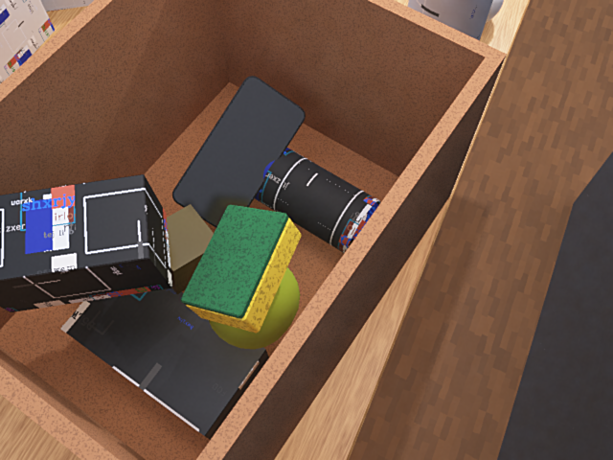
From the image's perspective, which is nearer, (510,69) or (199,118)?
(199,118)

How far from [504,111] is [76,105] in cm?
130.2

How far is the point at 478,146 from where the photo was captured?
158.1cm

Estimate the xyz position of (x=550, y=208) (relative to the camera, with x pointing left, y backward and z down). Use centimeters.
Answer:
(-57.2, -150.2, -5.1)

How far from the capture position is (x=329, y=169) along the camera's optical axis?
27.51 inches

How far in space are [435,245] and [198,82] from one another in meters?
0.89

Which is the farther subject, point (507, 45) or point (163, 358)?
point (507, 45)

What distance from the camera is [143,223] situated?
45.4cm

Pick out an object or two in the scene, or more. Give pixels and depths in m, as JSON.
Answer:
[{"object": "phone", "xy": [238, 150], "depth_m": 0.623}, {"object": "sponge", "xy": [242, 267], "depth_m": 0.477}]

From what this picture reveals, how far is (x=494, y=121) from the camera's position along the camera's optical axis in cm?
161.4

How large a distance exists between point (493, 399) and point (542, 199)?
0.50m

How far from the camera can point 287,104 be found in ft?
2.06

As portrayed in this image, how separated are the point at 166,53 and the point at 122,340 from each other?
0.27m

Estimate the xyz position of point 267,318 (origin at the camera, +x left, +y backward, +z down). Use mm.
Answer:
(31, -514, 71)

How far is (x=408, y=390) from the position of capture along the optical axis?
51.76 inches

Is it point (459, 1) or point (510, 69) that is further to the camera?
point (510, 69)

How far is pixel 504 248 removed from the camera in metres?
1.46

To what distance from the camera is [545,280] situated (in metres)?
1.42
